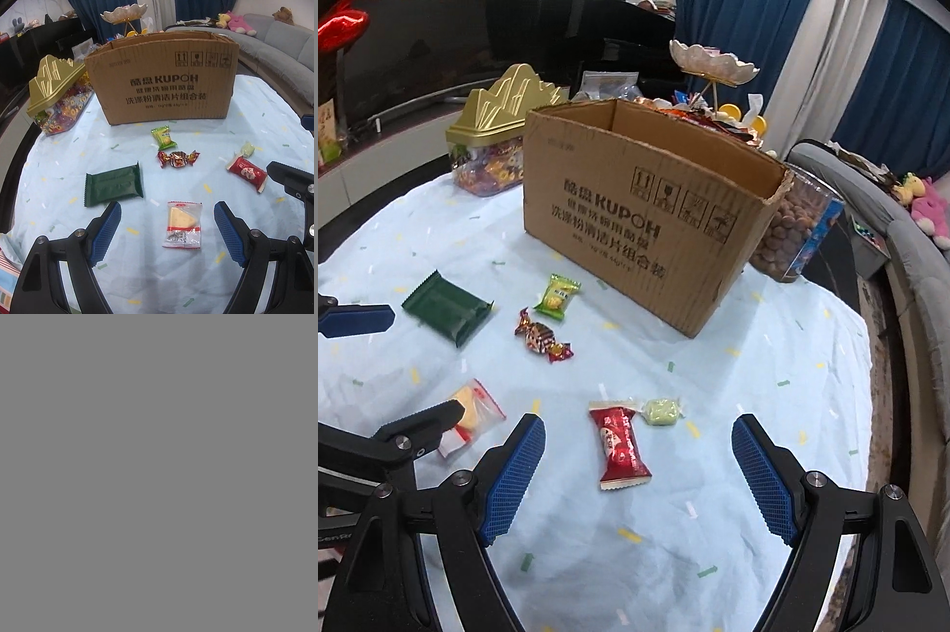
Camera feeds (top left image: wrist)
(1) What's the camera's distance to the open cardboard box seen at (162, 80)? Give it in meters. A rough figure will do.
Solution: 0.20 meters
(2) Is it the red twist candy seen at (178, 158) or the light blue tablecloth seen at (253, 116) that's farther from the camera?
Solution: the light blue tablecloth
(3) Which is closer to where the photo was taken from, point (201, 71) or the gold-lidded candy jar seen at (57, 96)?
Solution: point (201, 71)
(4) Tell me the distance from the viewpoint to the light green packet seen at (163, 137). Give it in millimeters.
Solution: 230 millimeters
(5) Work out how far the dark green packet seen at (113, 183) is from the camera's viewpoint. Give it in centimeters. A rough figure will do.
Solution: 20 centimeters
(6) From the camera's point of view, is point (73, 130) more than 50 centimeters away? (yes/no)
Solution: no
